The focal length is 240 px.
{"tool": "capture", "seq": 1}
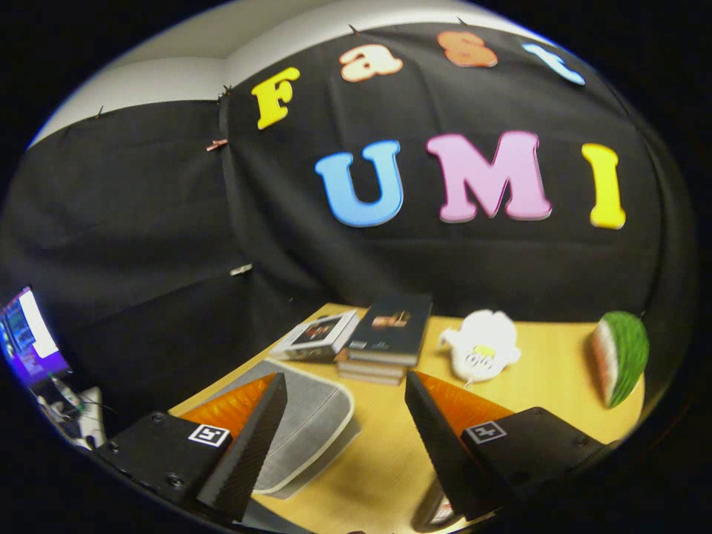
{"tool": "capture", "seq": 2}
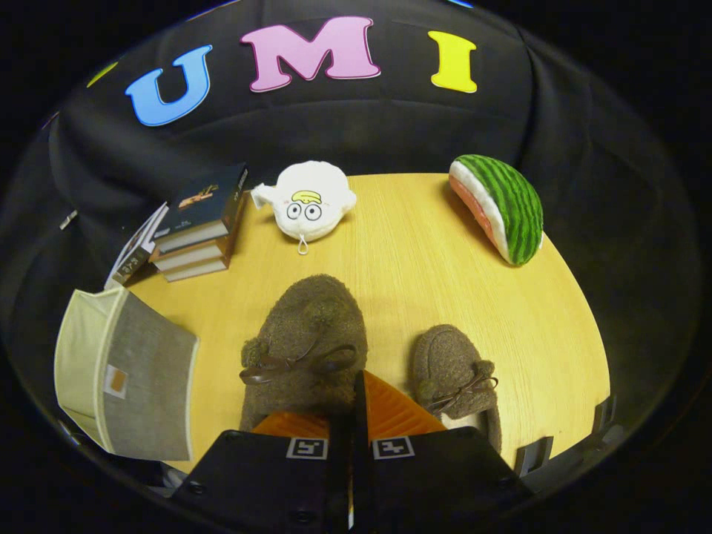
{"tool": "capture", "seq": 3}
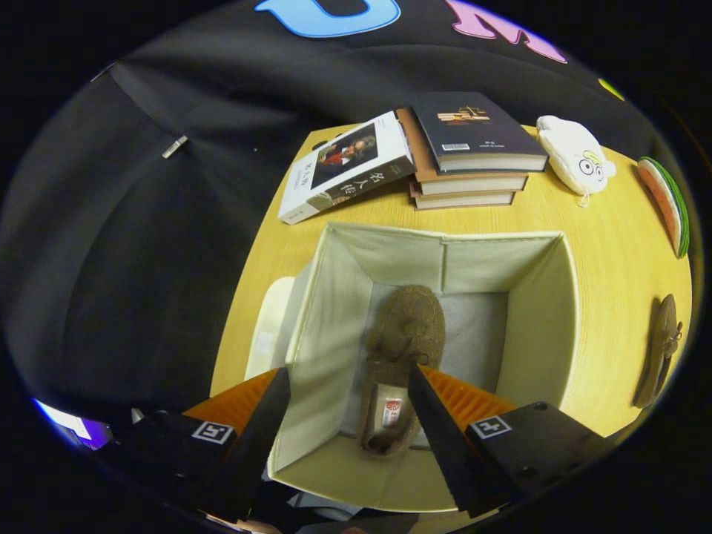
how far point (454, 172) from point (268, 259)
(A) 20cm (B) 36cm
(B)
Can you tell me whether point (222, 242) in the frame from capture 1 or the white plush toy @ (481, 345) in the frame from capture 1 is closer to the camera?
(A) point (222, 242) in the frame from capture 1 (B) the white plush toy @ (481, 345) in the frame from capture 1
(B)
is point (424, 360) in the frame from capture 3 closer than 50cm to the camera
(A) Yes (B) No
(A)
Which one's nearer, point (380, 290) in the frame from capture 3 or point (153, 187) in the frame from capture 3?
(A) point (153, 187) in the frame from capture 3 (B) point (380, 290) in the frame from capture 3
(B)
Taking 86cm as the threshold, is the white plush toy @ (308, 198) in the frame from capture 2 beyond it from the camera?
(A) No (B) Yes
(A)
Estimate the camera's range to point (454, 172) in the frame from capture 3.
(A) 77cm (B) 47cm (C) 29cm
(C)
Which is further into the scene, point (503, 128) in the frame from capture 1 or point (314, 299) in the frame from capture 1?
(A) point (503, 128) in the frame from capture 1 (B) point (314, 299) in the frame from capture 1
(B)
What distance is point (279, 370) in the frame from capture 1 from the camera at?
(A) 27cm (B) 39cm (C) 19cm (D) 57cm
(B)
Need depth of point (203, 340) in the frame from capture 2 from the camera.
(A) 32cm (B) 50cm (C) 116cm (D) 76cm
(A)
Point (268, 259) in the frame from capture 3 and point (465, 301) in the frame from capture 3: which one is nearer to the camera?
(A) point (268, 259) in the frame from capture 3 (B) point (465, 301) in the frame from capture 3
(B)
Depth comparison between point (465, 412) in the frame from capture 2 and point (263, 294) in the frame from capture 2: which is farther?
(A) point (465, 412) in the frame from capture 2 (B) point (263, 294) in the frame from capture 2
(B)
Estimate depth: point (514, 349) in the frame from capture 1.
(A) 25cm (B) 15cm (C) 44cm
(C)
